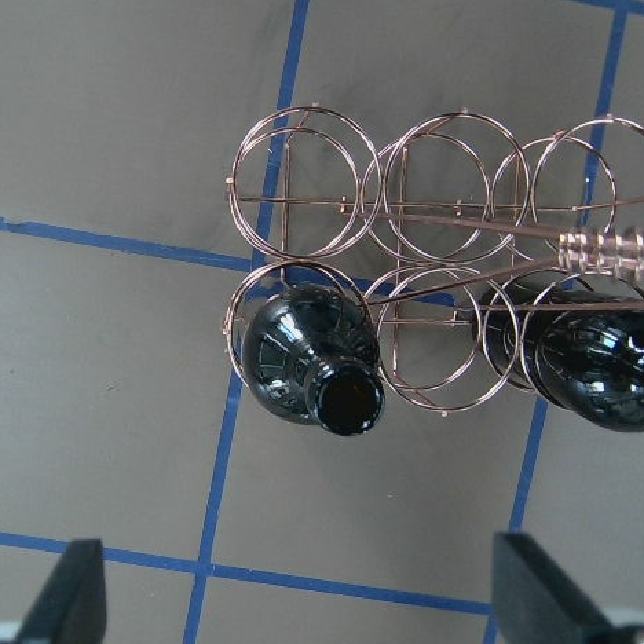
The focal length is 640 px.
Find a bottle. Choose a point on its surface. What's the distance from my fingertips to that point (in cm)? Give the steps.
Where the fingertips would meet: at (294, 548), depth ≈ 16.0 cm
Bottle: at (296, 347), depth ≈ 30.5 cm
Ahead = object depth - fingertip depth = 30.5 - 16.0 = 14.5 cm
Right of the fingertips ≈ 1.1 cm
Down from the fingertips ≈ -4.2 cm
Straight-line distance = sqrt(ahead^2 + right^2 + down^2) = sqrt(14.5^2 + 1.1^2 + (-4.2)^2) = 15.1 cm
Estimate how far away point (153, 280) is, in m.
0.473
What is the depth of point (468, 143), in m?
0.474
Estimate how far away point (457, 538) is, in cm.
49.9
